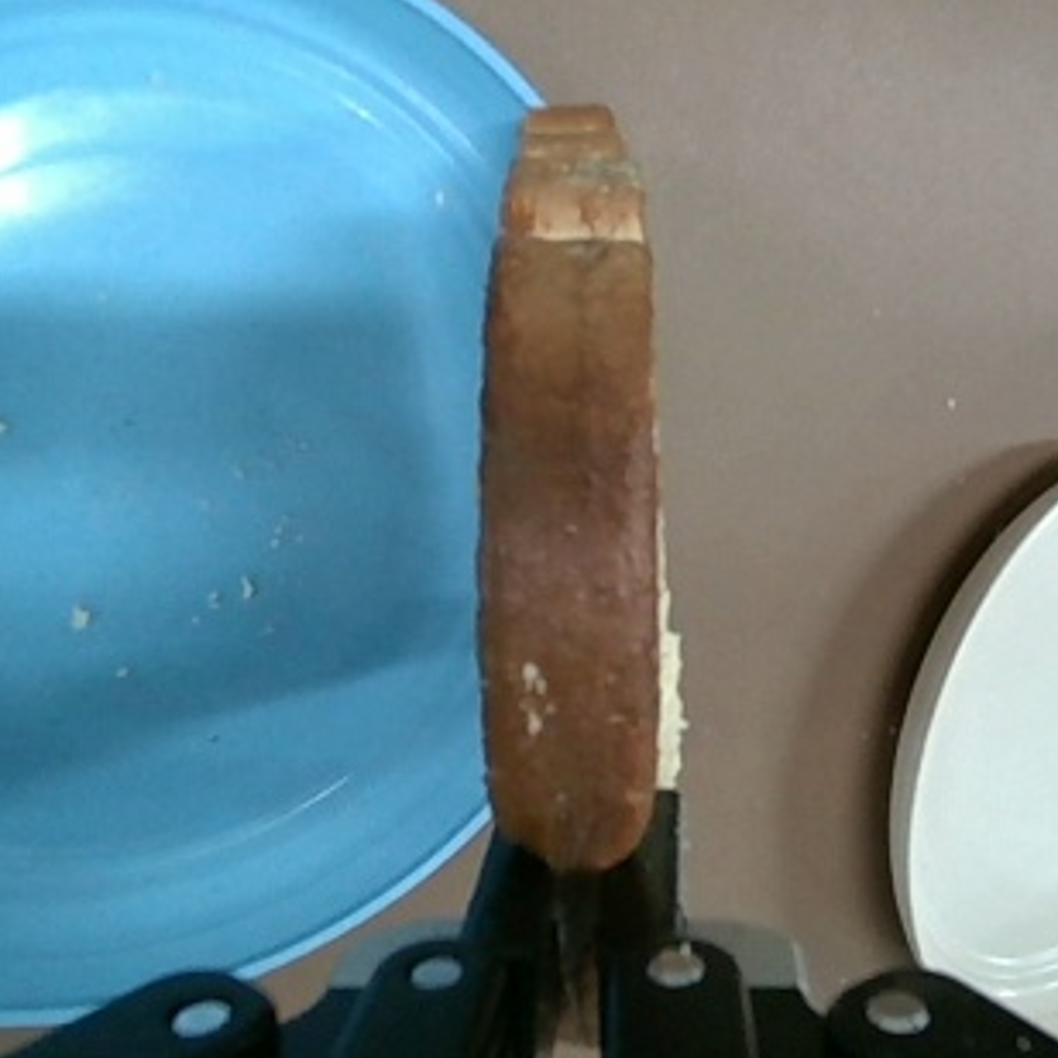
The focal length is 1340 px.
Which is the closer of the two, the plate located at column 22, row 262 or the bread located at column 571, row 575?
the bread
